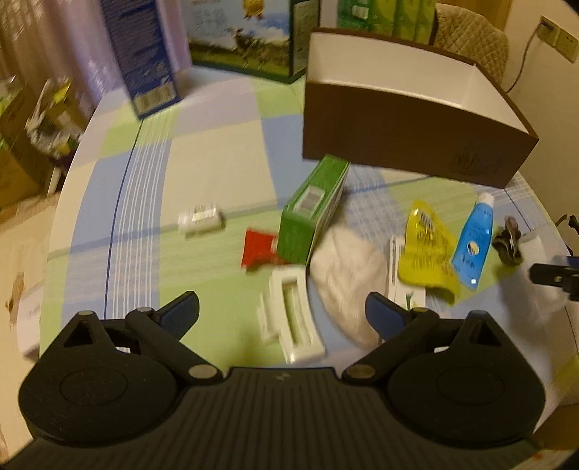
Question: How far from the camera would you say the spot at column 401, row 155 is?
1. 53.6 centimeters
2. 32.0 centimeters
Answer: 2. 32.0 centimeters

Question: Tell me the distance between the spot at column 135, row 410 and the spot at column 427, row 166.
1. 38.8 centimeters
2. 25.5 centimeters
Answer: 1. 38.8 centimeters

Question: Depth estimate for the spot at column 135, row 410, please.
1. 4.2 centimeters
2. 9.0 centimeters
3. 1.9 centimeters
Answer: 1. 4.2 centimeters

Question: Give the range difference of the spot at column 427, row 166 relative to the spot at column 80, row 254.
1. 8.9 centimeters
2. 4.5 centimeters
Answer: 2. 4.5 centimeters

